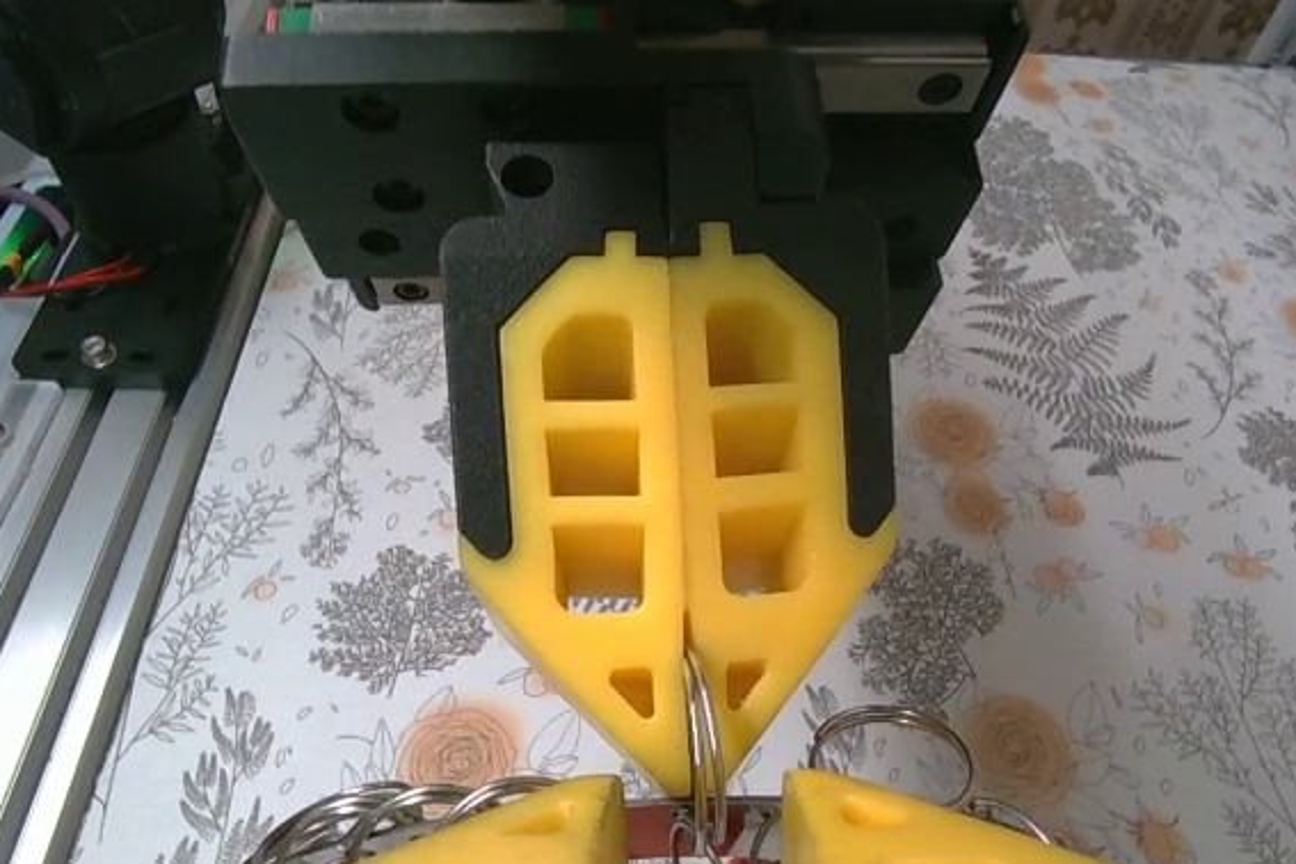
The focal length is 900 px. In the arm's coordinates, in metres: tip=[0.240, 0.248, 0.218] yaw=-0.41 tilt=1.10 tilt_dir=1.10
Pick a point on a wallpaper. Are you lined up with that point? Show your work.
Wallpaper: at (1148, 588)
Going straight down, the gripper lands: below the image
Gap right in the image ≈ 0.212 m
Gap up in the image ≈ 0.155 m
Image right, in the arm's axes = (cos(yaw), sin(yaw)) = (cos(-0.41), sin(-0.41)) = (0.917, -0.399)
Image up, in the arm's axes = (-sin(yaw), cos(yaw)) = (0.399, 0.917)
Move = gap right × image right + gap up × image up = 0.212 × (0.917, -0.399) + 0.155 × (0.399, 0.917) = (0.256, 0.058) m
Target = tip + move = (0.240, 0.248) + (0.256, 0.058) = (0.496, 0.306) m
Distance to move = √(0.256² + 0.058²) = 0.262 m
Lined up (within 0.02 m)? 0.262 ≥ 0.02, so no
